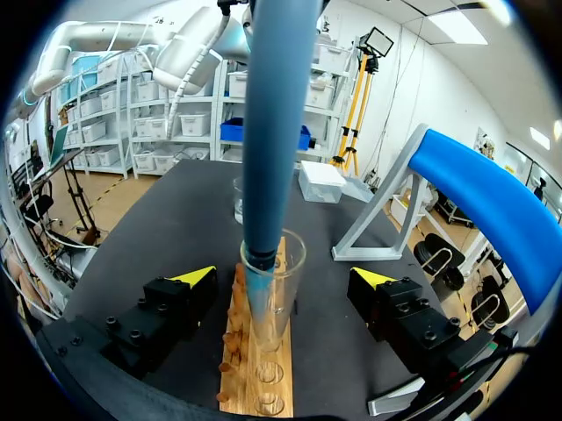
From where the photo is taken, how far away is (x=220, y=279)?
0.847 feet

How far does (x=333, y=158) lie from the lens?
5.401 ft

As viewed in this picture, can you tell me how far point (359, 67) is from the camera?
128.7cm

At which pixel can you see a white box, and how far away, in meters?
[320,180], 0.456 meters

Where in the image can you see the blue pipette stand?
(492, 211)

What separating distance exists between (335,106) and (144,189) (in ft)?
7.756

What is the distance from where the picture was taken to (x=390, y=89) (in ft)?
5.791

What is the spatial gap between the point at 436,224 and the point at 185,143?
10.478 ft

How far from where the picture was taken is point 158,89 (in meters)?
1.367

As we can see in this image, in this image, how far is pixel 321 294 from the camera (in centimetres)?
26.2

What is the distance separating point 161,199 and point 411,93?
2921 mm

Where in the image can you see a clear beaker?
(239, 197)

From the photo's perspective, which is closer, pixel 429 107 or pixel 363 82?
pixel 363 82

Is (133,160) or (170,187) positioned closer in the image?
(170,187)

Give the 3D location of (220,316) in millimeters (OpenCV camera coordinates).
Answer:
(-86, 151, 207)

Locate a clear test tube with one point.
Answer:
(283,290)

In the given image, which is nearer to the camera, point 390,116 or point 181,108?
point 181,108

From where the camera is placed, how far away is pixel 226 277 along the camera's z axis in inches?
10.33

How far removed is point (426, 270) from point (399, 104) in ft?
7.061

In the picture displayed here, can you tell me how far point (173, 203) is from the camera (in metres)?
0.390

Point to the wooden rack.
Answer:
(250,369)

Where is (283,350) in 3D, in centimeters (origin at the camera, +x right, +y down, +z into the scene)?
(-0.1, 12.1, 11.9)
